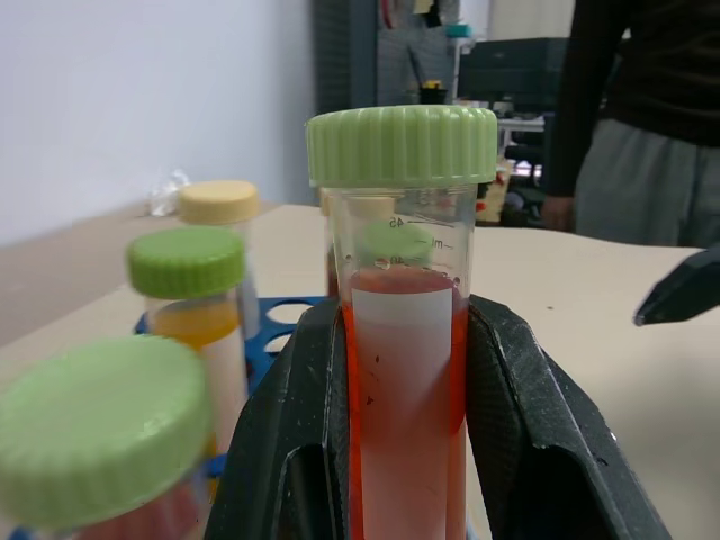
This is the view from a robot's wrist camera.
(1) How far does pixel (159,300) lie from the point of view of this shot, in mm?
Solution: About 132 millimetres
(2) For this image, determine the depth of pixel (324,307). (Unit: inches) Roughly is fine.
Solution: About 3 inches
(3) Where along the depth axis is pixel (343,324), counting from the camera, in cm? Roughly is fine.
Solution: About 9 centimetres
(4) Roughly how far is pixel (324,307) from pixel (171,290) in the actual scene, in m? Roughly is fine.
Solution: About 0.06 metres
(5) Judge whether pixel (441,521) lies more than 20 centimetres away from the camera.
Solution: No
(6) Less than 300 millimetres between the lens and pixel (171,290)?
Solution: Yes
